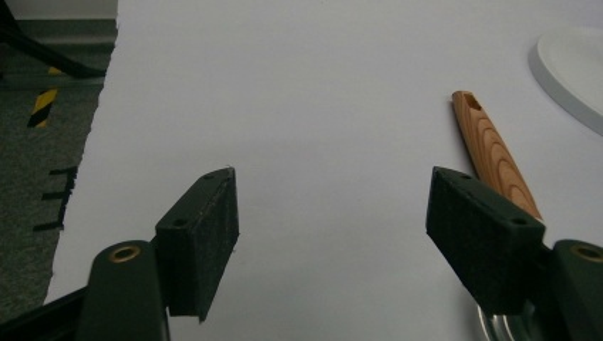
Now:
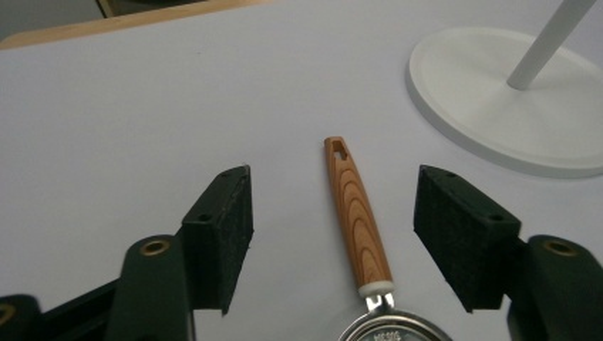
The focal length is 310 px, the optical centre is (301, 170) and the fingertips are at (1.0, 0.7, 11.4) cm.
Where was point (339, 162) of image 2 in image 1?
[474, 111]
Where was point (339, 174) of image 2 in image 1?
[475, 121]
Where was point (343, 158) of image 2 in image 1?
[477, 109]
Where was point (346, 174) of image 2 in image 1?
[484, 121]
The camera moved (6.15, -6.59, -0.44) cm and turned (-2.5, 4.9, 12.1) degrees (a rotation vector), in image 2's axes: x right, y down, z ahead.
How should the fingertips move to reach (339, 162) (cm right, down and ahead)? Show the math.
In image 1: (474, 111)
Lens distortion: small
Without the rotation = (474, 111) rotated by (2.5, -4.9, -12.1) degrees = (426, 68)
Shift in y = 68 - 162 = -94 px
Pixels from centre = 68 - 170 = -102 px
Depth = (focal length × move down - pixels from centre × move ahead) / shift = (310 × (-6.59) - (-102) × (-0.44)) / (-94) = (-2042.9 - 44.88) / (-94) = -2087.78 / (-94) = 22.2 cm
Right of the camera = (x - centre x) × depth / focal length = (339 - 301) × 22.2 / 310 = 2.7 cm
Down from the camera = (y - centre y) × depth / focal length = (162 - 170) × 22.2 / 310 = -0.6 cm
From the fingertips = (right, down, depth) - fingertips = (2.7, -0.6, 22.2) - (1.0, 0.7, 11.4) = (1.7, -1.3, 10.8) cm
Between the fingers? no
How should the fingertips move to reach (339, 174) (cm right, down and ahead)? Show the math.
In image 1: (475, 121)
Lens distortion: small
Without the rotation = (475, 121) rotated by (2.5, -4.9, -12.1) degrees = (429, 78)
Shift in y = 78 - 174 = -96 px
Pixels from centre = 78 - 170 = -92 px
Depth = (focal length × move down - pixels from centre × move ahead) / shift = (310 × (-6.59) - (-92) × (-0.44)) / (-96) = (-2042.9 - 40.48) / (-96) = -2083.38 / (-96) = 21.7 cm
Right of the camera = (x - centre x) × depth / focal length = (339 - 301) × 21.7 / 310 = 2.7 cm
Down from the camera = (y - centre y) × depth / focal length = (174 - 170) × 21.7 / 310 = 0.3 cm
From the fingertips = (right, down, depth) - fingertips = (2.7, 0.3, 21.7) - (1.0, 0.7, 11.4) = (1.7, -0.4, 10.3) cm
Between the fingers? no
